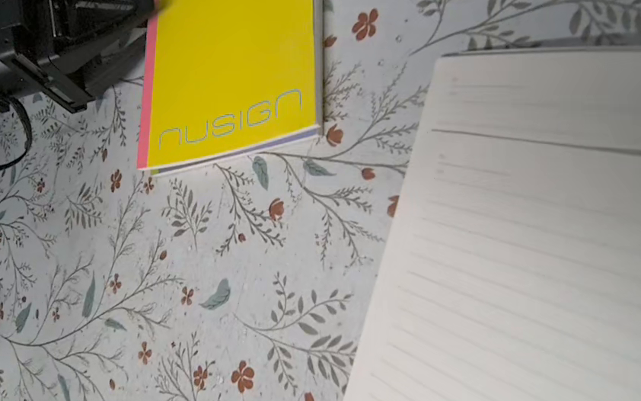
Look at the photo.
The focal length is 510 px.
[request] Out of the surface at column 222, row 105 and the surface at column 497, row 338, which is closer in?
[reply] the surface at column 497, row 338
[request] Along the viewing direction, how far away is the surface at column 613, row 127?
[reply] 0.21m
[request] How far back from the lens is the surface at column 598, row 338?
[reply] 0.20m
[request] the depth at the surface at column 170, row 342?
[reply] 0.34m
[request] what depth is the surface at column 227, row 163 at
[reply] 0.34m
[request] dist the surface at column 103, row 280 to the surface at column 170, row 342?
[reply] 0.09m
[request] how far between the surface at column 497, row 338 and the surface at column 227, row 163
[reply] 0.20m
[request] Let me know the depth of the surface at column 103, row 280.
[reply] 0.39m
